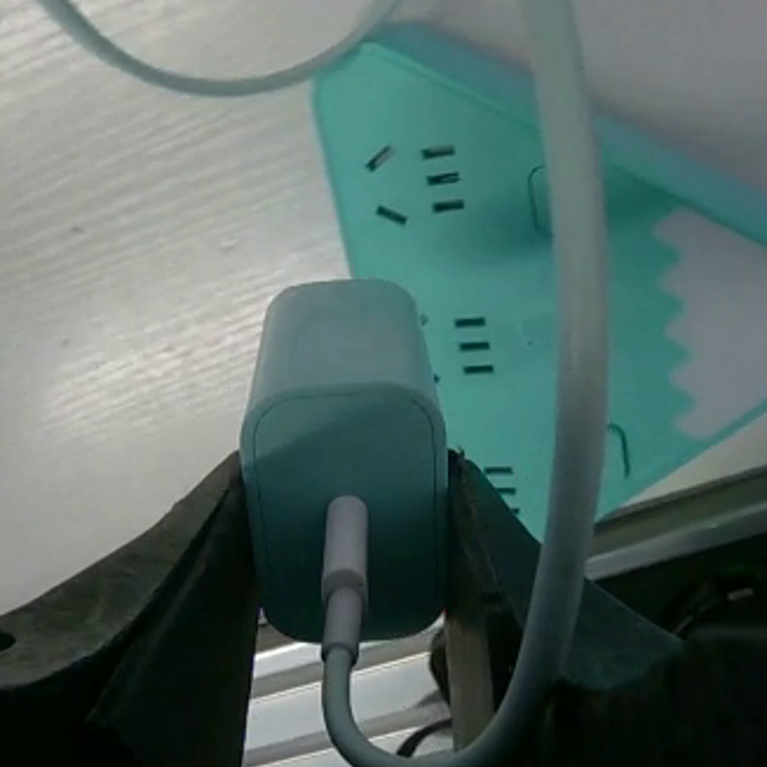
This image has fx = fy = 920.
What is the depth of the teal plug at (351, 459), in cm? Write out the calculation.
Physical size ≈ 2.7 cm
Opposite edges: (242, 464), (446, 456)
Size in pixels = √((446 - 242)² + (464 - 456)²) = 204 px
Depth = focal length × physical size / size in pixels = 920 × 2.7 / 204 = 12.2 cm
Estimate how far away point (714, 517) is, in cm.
27.0
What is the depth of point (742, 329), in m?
0.203
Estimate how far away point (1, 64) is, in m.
0.245
